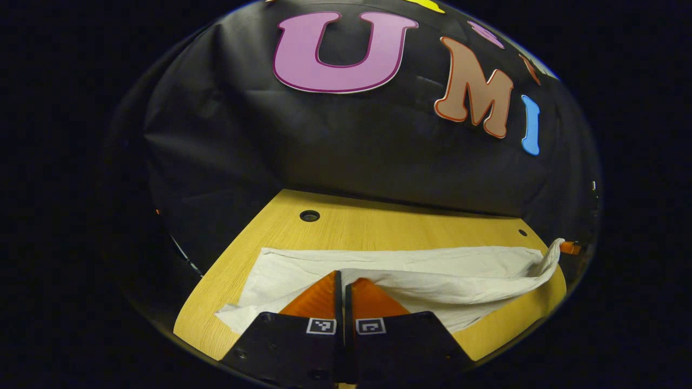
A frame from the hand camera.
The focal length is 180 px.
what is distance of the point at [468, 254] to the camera Close to 32.8 centimetres.
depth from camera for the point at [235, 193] It's 45.9 centimetres away.
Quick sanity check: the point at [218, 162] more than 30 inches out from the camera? no
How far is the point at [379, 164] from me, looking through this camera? Roughly 41.1 centimetres.
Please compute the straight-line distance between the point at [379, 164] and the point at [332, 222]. Roughly 20.2 centimetres in a straight line.
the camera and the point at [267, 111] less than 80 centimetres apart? yes
